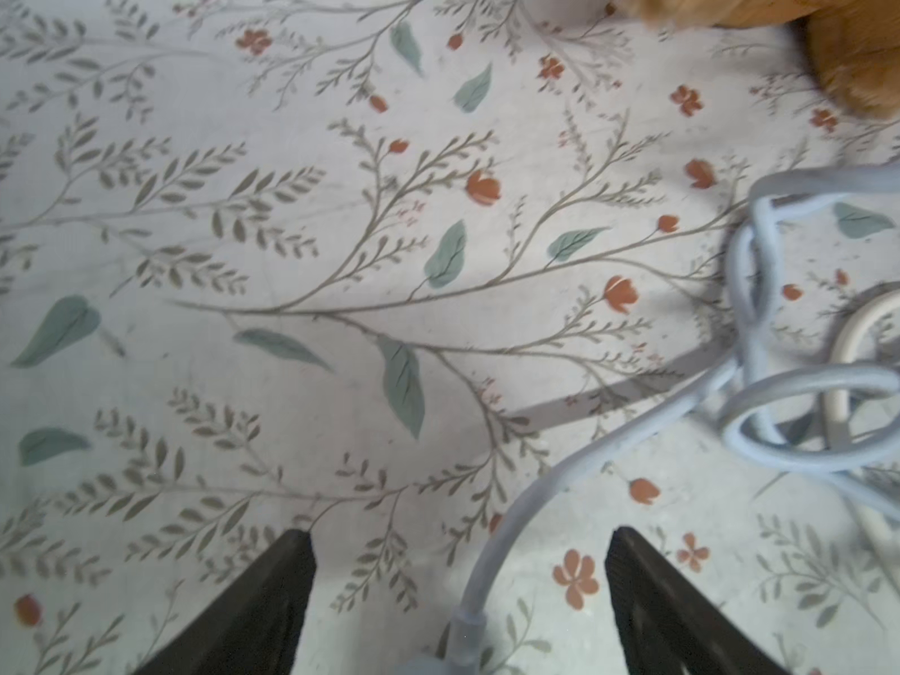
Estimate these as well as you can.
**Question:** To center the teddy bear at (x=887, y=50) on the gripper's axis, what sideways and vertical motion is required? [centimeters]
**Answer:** right: 18.7 centimeters, up: 11.8 centimeters

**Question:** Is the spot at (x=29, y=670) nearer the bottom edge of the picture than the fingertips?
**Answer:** yes

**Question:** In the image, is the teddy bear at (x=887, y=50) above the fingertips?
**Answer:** yes

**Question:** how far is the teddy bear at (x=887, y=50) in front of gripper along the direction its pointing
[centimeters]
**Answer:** 14.1 centimeters

